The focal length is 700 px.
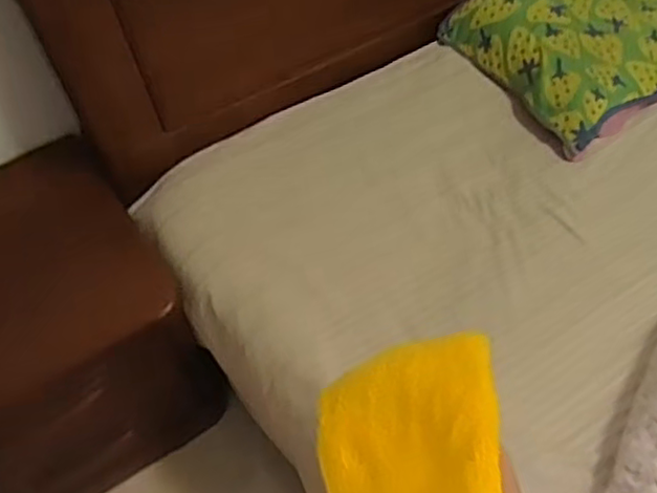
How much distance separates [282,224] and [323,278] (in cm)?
13.7

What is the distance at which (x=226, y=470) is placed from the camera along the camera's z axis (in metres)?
1.350

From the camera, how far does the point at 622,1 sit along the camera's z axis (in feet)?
4.664

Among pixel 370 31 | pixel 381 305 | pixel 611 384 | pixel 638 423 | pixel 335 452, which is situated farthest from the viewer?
pixel 370 31

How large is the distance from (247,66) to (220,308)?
452 mm

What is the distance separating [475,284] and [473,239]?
0.091 m

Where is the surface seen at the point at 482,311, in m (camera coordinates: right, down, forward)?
(0.259, 0.109, 1.149)

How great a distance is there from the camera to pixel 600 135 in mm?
1346

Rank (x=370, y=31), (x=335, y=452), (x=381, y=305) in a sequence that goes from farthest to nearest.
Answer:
(x=370, y=31) → (x=381, y=305) → (x=335, y=452)

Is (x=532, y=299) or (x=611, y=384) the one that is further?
(x=532, y=299)

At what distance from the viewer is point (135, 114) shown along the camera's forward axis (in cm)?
124.0

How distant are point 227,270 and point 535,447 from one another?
584 mm

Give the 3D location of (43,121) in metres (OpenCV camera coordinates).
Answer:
(-0.481, -0.209, 1.282)

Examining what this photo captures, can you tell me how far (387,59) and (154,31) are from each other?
20.06 inches

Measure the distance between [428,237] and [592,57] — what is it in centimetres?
49.1

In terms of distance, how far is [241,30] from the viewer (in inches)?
50.53

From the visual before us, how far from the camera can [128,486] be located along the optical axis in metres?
1.331

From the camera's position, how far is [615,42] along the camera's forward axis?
1.354m

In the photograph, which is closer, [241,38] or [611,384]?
[611,384]

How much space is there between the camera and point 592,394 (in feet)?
3.411

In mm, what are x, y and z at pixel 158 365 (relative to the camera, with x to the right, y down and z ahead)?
(-298, 214, 1271)

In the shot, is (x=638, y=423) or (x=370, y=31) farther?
(x=370, y=31)

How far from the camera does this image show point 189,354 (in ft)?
4.246
